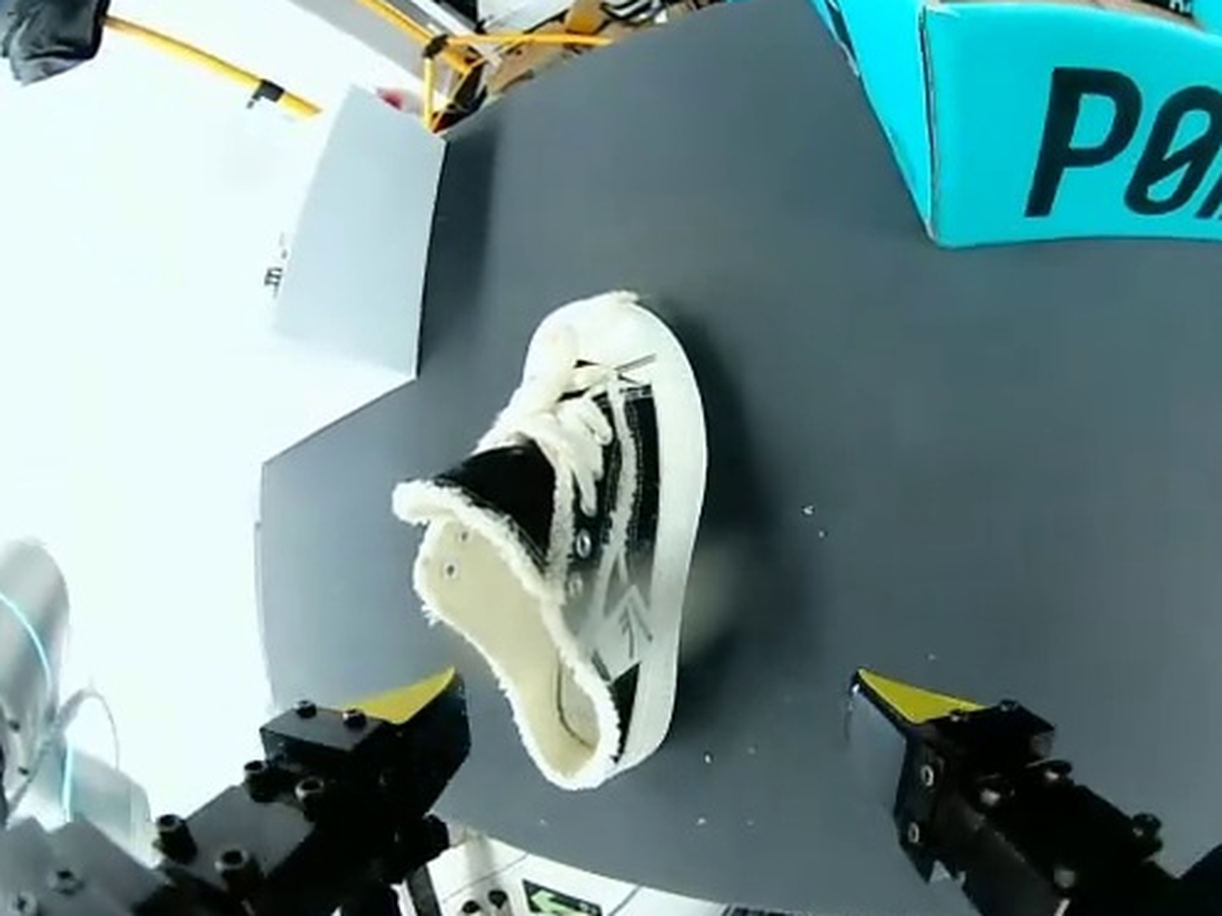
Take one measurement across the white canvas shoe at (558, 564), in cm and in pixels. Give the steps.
Real size: about 15.2 cm
Edges: (460, 635), (706, 458)
Apparent size = sqrt((706 - 460)^2 + (635 - 458)^2) = 303 px
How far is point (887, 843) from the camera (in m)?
0.21
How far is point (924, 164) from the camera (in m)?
0.17
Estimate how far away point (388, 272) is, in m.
0.37
